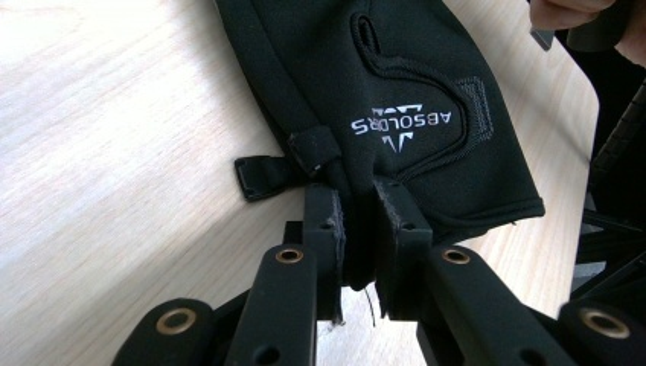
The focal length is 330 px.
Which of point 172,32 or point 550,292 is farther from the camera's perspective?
point 550,292

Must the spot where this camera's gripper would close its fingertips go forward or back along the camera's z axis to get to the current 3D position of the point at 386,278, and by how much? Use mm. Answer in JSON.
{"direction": "back", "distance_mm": 34}

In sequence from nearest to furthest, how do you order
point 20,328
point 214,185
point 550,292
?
point 20,328
point 214,185
point 550,292

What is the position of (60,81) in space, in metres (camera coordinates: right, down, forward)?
(-0.075, -0.029, 0.093)

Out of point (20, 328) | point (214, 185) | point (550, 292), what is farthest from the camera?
point (550, 292)

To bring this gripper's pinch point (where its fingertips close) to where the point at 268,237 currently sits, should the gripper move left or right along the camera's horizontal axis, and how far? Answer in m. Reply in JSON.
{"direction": "left", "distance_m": 0.027}

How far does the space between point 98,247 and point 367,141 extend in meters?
0.077

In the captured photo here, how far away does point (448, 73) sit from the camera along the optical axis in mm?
127

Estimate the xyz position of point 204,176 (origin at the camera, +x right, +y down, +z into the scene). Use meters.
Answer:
(-0.037, -0.002, 0.105)

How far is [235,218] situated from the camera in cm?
10.5

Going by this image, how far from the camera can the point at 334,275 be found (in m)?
0.073

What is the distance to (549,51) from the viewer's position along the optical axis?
0.881ft

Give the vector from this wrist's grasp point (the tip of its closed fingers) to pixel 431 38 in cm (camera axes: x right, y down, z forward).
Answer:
(3.3, -6.5, 1.7)

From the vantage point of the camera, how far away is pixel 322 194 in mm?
91

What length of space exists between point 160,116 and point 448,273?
94mm

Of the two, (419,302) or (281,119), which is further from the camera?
(281,119)

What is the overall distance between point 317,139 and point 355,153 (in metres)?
0.012

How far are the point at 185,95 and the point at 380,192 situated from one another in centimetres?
7.2

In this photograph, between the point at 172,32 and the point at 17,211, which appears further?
the point at 172,32

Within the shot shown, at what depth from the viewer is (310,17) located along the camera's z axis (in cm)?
10.9

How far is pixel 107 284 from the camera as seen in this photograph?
0.276 feet

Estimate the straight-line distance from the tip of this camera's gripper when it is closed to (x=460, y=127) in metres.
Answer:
0.050

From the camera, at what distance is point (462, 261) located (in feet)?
0.230

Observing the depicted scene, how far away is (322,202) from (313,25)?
0.188 ft

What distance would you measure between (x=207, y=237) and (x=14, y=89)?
6.4 centimetres

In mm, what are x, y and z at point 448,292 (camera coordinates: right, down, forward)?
(23, 20, 61)

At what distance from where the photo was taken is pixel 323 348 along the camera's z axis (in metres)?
0.102
